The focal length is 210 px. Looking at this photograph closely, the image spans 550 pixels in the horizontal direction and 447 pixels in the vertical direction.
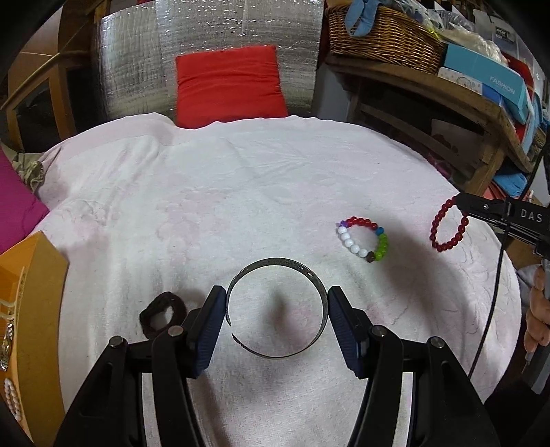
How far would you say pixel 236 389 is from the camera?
0.401 ft

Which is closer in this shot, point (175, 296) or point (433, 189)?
point (175, 296)

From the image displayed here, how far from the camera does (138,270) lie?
0.611ft

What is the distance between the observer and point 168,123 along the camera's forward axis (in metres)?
0.475

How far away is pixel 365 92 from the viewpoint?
0.825 meters

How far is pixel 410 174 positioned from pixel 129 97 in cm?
107.6

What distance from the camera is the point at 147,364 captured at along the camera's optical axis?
0.060 meters

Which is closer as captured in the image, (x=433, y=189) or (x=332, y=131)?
(x=433, y=189)

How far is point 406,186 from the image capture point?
1.077 feet

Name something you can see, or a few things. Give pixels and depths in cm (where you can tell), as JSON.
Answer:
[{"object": "wicker basket", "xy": [384, 31]}, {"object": "wooden shelf", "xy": [447, 100]}, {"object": "multicoloured bead bracelet", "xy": [364, 238]}, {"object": "white towel-covered table", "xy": [240, 192], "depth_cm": 27.1}, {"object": "thin metal cuff bangle", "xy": [275, 263]}, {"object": "orange jewelry box", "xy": [31, 309]}]

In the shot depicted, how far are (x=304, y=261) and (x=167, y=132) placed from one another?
49.0cm

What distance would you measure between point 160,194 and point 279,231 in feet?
0.614

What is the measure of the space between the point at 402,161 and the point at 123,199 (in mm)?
576

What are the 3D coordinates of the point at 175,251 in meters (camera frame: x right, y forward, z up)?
(-0.103, 0.203, -0.017)

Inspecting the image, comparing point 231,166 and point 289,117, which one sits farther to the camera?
point 289,117

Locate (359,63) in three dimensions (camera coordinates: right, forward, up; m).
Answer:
(0.310, 0.529, 0.628)

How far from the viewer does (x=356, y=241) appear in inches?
8.73

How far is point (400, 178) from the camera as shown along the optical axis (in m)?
0.347
